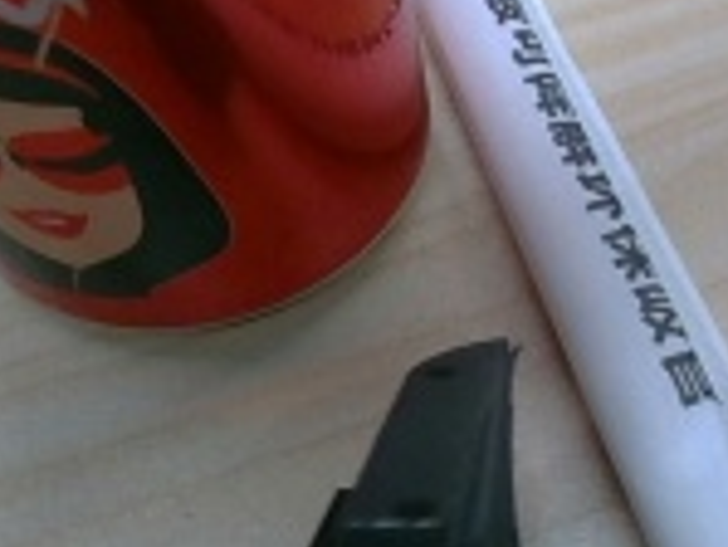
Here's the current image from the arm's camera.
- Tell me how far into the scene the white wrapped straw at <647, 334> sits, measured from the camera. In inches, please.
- Roughly 4.3 in.
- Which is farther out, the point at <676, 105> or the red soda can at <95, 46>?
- The point at <676, 105>.
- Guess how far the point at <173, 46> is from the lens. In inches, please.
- Roughly 3.7 in.
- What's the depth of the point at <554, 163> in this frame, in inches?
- Roughly 4.8 in.
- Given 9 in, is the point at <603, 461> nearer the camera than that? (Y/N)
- Y.
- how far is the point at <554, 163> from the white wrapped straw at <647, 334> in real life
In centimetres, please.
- Roughly 2.5 cm.
